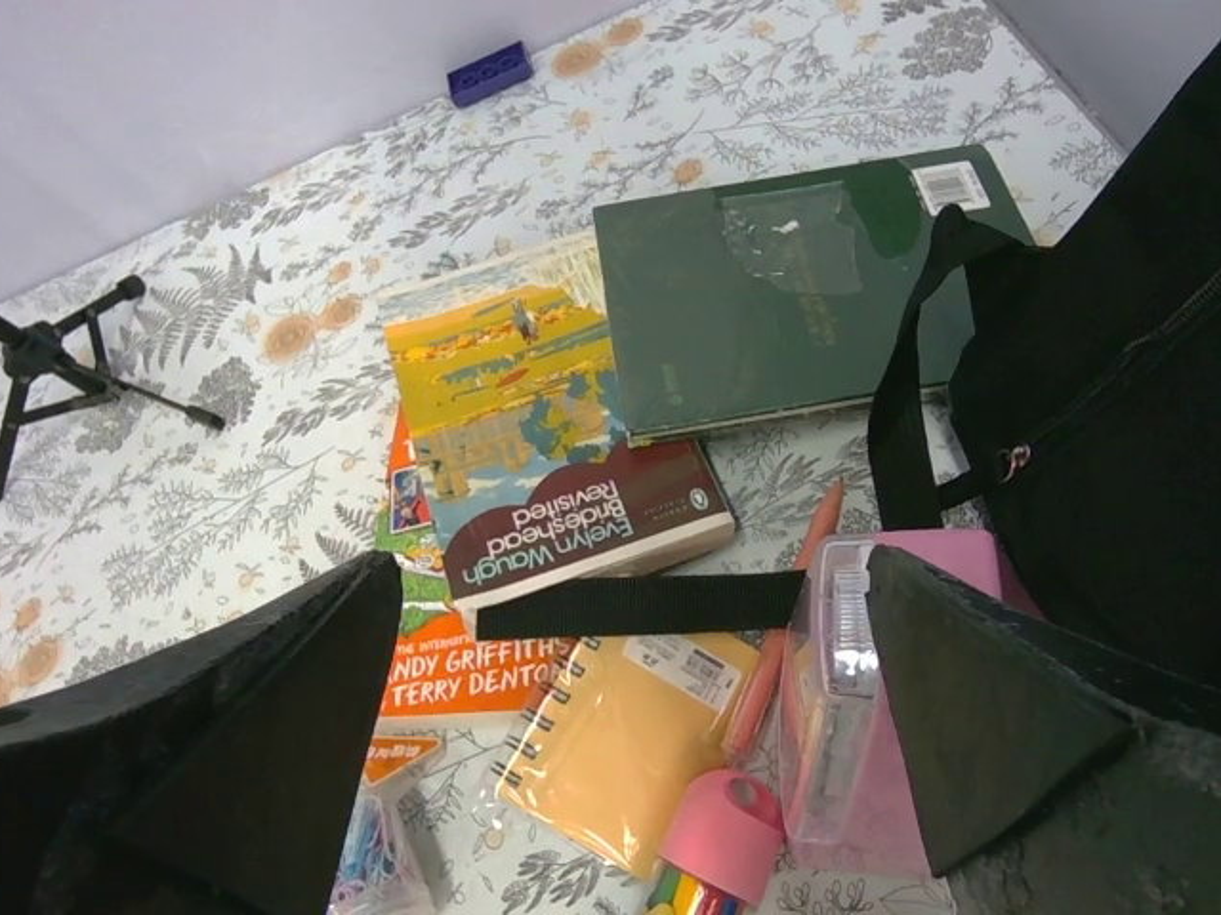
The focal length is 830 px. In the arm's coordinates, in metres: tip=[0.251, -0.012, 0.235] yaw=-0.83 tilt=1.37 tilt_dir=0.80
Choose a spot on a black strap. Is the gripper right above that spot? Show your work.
Black strap: at (670, 601)
Going straight down, the gripper lands at: (800, 759)
Error right in the picture: about -0.043 m
Error up in the picture: about 0.060 m
Picture right, in the arm's axes = (cos(yaw), sin(yaw)) = (cos(-0.83), sin(-0.83)) = (0.675, -0.738)
Picture up, in the arm's axes = (-sin(yaw), cos(yaw)) = (0.738, 0.675)
Move = error right * picture right + error up * picture up = -0.043 * (0.675, -0.738) + 0.060 * (0.738, 0.675) = (0.015, 0.072) m
New position = tip + move = (0.251, -0.012) + (0.015, 0.072) = (0.266, 0.060) m
Distance to move = sqrt(0.015^2 + 0.072^2) = 0.074 m
Lined up (within 0.02 m)? 0.074 >= 0.02, so no
